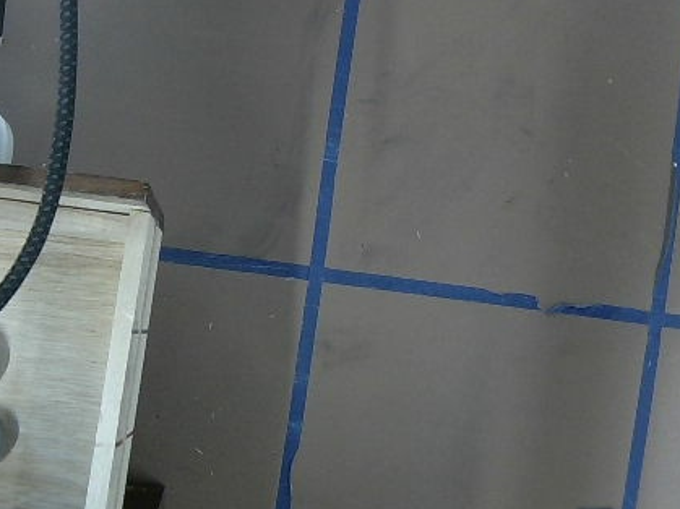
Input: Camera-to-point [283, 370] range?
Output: about 19.9 in
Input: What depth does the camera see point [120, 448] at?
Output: about 13.8 in
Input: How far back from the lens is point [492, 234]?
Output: about 20.5 in
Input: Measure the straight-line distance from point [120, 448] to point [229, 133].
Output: about 9.0 in
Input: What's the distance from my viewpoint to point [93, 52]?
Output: about 19.2 in
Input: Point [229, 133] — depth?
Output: about 19.6 in
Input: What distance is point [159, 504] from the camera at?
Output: about 19.6 in
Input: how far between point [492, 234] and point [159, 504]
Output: about 11.4 in
